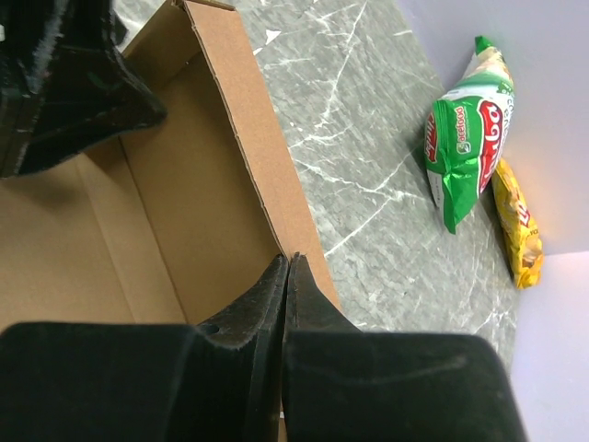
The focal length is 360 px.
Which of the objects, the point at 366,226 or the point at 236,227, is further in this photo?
the point at 366,226

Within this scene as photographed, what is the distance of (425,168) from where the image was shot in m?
0.505

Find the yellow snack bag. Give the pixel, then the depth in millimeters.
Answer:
(517, 221), 583 millimeters

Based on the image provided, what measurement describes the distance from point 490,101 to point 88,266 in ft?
1.479

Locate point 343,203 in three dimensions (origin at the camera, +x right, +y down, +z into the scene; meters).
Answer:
(0.044, -0.016, 0.374)

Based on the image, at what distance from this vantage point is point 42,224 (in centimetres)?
19.2

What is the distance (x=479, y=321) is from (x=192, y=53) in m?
0.532

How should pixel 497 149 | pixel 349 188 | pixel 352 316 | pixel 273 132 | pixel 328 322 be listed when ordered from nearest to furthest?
pixel 328 322 → pixel 273 132 → pixel 352 316 → pixel 349 188 → pixel 497 149

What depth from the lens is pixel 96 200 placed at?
211 mm

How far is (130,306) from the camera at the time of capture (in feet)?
0.696

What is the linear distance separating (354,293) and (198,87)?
10.09 inches

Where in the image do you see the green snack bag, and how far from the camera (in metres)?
(460, 139), 0.421 metres

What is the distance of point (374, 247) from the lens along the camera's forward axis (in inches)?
15.52

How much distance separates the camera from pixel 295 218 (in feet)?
0.517

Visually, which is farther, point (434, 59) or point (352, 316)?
point (434, 59)

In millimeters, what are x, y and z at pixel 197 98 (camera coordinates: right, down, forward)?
(-49, -57, 171)

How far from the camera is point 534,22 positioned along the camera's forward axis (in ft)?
1.643

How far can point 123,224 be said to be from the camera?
0.717 ft

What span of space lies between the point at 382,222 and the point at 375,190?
38 millimetres
